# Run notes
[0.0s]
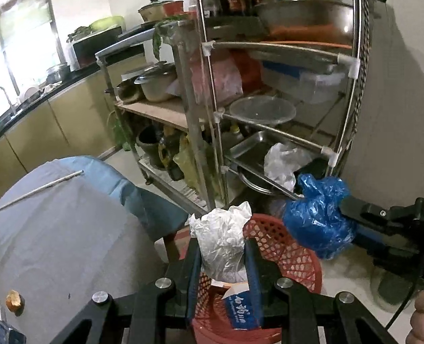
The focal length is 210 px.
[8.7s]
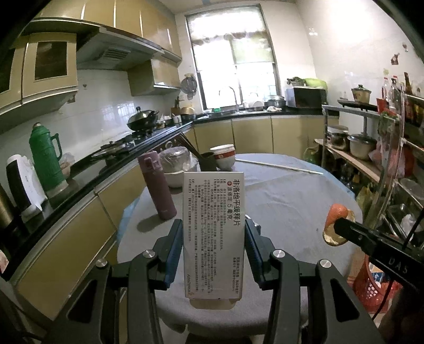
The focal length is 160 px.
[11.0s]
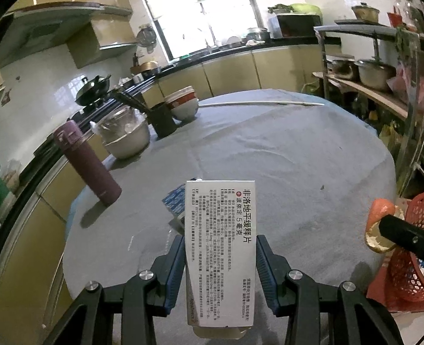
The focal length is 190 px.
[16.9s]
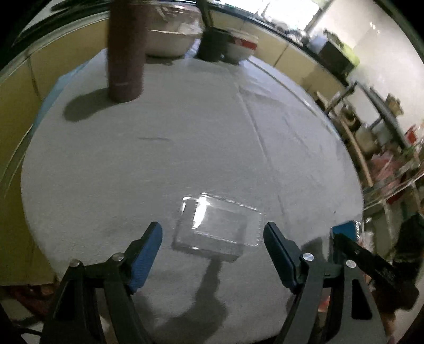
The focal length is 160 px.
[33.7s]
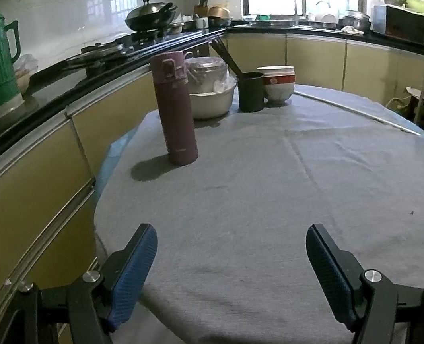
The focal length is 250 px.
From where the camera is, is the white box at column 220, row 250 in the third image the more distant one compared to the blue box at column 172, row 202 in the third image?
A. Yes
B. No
B
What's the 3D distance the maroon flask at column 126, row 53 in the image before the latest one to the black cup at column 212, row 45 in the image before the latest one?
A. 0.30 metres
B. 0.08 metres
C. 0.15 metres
A
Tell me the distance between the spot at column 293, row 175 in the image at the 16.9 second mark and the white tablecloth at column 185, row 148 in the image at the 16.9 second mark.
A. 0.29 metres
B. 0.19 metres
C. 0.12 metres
B
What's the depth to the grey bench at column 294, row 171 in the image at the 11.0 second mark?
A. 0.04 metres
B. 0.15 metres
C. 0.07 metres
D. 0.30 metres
D
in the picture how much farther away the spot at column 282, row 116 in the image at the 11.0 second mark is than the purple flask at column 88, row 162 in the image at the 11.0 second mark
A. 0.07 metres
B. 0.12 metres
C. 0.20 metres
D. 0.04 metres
B
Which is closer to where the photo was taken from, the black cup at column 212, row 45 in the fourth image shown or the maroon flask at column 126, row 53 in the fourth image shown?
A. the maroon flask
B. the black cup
A
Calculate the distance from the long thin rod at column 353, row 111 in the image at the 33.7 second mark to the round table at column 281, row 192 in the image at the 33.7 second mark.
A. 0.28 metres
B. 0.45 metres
B
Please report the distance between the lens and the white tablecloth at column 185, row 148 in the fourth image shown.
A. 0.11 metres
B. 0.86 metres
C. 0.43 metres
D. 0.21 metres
D
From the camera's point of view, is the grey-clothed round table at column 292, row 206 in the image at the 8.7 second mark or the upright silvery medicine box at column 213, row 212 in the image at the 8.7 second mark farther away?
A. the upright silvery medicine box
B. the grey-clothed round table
B
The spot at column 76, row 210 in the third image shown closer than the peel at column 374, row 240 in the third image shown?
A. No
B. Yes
A
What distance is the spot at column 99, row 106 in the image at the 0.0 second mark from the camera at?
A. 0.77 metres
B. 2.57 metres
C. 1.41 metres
C
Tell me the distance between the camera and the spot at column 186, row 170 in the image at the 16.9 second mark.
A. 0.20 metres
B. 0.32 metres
A
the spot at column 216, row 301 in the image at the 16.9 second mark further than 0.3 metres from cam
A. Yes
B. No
B
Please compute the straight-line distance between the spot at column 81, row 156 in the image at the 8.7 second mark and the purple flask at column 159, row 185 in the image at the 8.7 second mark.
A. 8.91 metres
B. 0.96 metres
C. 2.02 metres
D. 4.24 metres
B
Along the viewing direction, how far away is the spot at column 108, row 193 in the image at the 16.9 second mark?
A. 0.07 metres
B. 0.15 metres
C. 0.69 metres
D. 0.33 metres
B
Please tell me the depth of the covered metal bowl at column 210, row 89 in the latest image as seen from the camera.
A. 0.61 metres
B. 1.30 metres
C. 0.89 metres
A
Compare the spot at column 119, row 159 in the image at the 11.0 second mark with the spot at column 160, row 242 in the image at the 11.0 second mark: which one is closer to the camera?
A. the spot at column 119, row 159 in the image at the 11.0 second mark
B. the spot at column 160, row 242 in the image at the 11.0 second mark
B
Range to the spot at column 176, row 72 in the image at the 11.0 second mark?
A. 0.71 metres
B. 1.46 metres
B
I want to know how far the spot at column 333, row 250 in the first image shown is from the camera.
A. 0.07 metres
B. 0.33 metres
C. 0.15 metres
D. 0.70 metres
C
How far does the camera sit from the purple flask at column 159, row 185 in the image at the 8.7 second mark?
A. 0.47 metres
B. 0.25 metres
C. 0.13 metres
A
